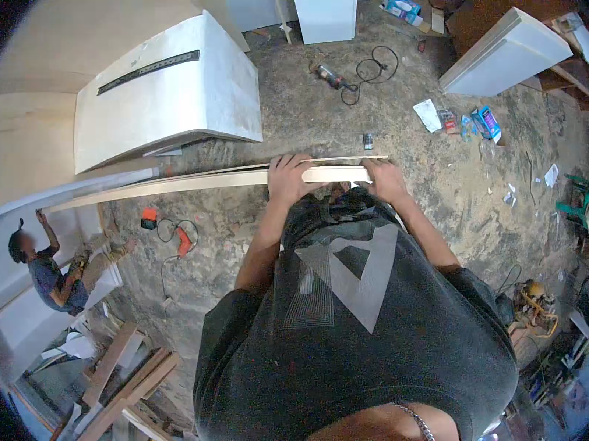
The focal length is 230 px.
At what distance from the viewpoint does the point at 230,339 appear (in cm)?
27.1

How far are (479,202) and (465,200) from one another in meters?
0.125

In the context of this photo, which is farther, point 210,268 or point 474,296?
point 210,268

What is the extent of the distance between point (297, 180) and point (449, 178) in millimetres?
1233

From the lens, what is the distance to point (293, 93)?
3.969 feet

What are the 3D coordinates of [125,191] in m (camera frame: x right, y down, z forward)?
(-0.778, -0.133, 0.820)

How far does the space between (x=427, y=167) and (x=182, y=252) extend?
1837mm

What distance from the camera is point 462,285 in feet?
0.912

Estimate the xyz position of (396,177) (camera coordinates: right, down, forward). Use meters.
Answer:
(0.226, -0.097, 0.461)

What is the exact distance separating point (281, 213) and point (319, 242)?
0.435 ft

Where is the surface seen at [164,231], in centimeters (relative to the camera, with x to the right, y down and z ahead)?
(-104.0, 8.8, 159.4)

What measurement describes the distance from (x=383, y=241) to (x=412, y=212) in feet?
0.488

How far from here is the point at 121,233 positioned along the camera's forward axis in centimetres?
165.9

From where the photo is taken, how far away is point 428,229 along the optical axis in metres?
0.408

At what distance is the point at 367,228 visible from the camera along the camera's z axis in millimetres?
396

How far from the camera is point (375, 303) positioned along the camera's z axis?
223mm

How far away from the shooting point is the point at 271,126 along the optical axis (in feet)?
4.201

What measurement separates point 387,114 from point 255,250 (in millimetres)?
1189

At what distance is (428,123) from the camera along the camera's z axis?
3.711 feet
